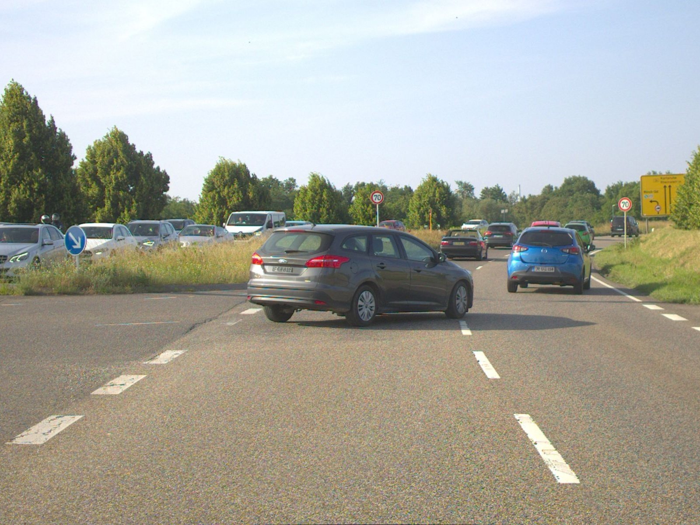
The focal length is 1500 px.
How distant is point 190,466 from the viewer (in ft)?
31.4

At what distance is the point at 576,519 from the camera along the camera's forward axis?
7958 mm

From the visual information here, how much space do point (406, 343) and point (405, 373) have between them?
391 centimetres

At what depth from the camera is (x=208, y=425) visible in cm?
1137

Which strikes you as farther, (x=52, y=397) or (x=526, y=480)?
(x=52, y=397)

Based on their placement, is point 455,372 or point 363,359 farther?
point 363,359

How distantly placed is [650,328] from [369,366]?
795 cm

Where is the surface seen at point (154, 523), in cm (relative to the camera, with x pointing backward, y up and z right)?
(-763, -132, -99)

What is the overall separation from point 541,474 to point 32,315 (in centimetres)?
1619

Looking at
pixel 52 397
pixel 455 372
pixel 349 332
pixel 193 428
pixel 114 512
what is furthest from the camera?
pixel 349 332

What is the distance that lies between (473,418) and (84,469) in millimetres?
3634

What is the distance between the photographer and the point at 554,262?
32446mm

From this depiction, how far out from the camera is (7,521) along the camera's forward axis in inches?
305

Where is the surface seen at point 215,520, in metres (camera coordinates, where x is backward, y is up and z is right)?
(-7.87, -1.34, -0.70)

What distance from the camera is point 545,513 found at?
800 cm

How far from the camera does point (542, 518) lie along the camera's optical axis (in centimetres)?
793

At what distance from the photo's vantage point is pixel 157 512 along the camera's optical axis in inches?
312

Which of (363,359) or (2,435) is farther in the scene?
(363,359)

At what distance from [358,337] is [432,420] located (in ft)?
27.3

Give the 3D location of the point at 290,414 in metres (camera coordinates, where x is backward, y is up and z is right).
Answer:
(-12.09, -1.21, -0.48)

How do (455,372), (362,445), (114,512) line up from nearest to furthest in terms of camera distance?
(114,512) < (362,445) < (455,372)

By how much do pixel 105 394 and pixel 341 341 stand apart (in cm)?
660

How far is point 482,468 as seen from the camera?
9513mm
